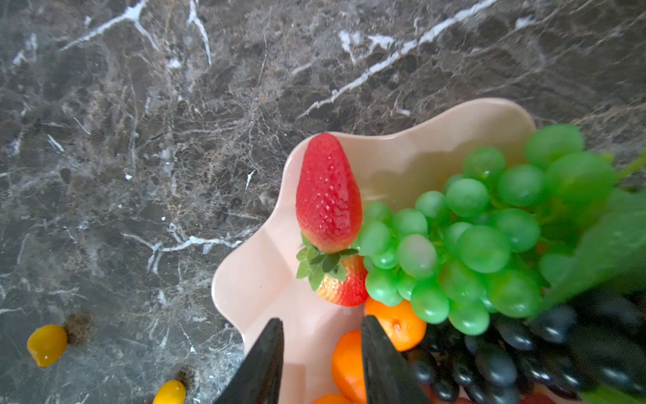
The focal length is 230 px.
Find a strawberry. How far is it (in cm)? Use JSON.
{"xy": [328, 197], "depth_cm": 10.6}
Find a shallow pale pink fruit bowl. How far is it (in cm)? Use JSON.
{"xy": [402, 164], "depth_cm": 14.1}
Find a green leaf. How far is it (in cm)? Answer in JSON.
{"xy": [315, 278], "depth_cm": 14.2}
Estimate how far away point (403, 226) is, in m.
0.117
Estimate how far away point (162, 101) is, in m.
0.222
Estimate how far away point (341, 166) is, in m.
0.103
